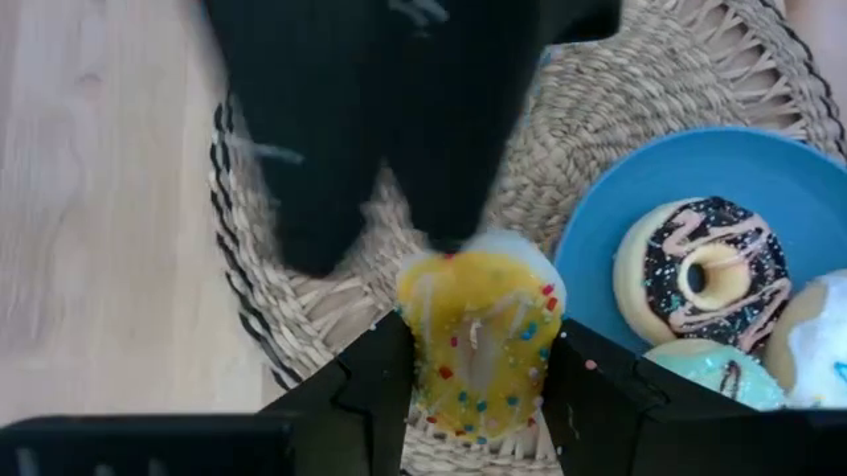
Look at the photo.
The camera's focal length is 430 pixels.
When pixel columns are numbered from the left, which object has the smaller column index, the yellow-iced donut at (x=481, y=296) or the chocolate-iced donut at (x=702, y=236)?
the yellow-iced donut
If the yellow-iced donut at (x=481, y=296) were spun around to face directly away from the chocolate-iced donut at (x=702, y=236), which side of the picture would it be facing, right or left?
left
